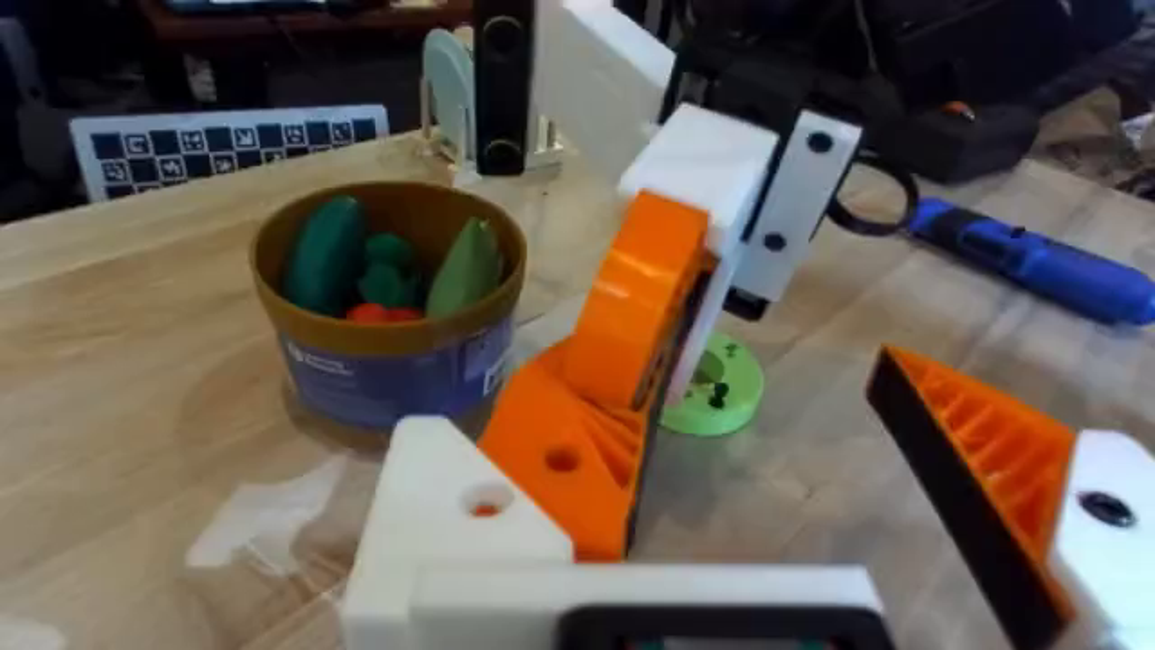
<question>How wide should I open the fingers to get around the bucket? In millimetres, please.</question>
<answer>~114 mm</answer>
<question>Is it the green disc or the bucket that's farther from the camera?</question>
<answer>The green disc</answer>
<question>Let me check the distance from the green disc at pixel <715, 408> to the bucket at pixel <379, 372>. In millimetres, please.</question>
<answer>~193 mm</answer>
